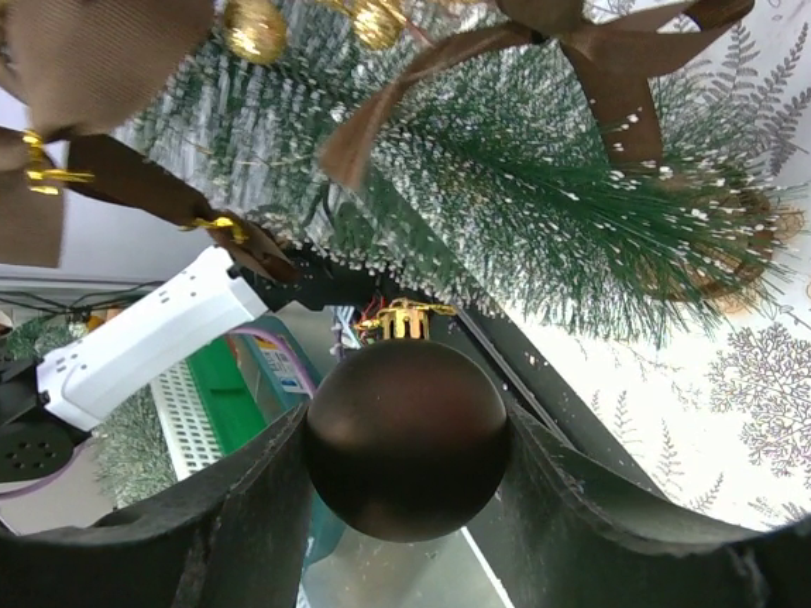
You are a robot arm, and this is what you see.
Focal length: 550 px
The dark brown bauble at (x=406, y=430) measures 4.5 centimeters across.
